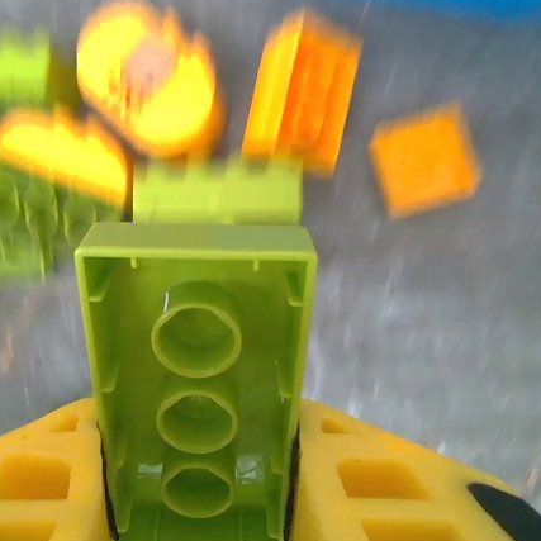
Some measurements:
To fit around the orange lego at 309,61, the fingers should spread 0.037 metres.
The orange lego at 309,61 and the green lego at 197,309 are 0.136 metres apart.
